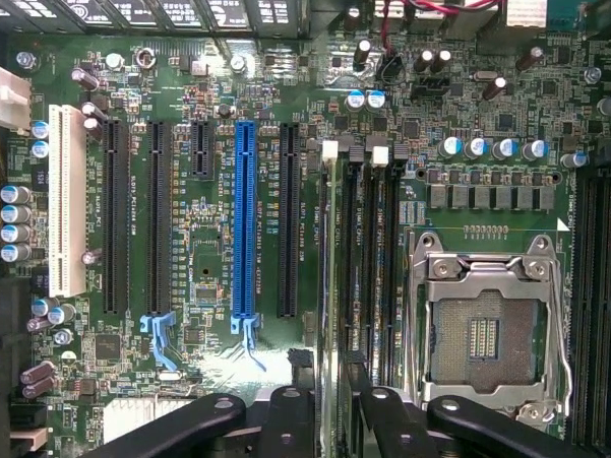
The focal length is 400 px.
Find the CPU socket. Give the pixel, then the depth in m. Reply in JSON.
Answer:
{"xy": [490, 325], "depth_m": 0.190}

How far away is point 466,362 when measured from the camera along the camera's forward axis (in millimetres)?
190

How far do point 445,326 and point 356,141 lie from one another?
9.9 centimetres

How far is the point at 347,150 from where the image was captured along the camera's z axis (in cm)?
18.7

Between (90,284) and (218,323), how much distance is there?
64 mm

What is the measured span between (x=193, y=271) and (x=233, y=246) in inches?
0.90

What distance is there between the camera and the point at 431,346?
0.624ft

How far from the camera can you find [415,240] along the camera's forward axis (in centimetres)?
19.3

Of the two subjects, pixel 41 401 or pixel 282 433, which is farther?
pixel 41 401

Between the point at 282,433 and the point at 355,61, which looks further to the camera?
the point at 355,61

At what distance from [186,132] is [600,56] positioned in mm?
204

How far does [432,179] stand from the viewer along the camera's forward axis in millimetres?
192

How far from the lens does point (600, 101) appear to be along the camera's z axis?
192mm

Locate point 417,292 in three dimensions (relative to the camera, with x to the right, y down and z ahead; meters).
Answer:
(0.054, 0.031, 0.191)

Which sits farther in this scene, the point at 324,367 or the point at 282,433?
the point at 324,367

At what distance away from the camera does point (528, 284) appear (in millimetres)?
186

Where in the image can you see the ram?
[333,244]

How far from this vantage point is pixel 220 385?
0.634 ft

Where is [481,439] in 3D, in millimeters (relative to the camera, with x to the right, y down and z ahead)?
(40, 47, 87)
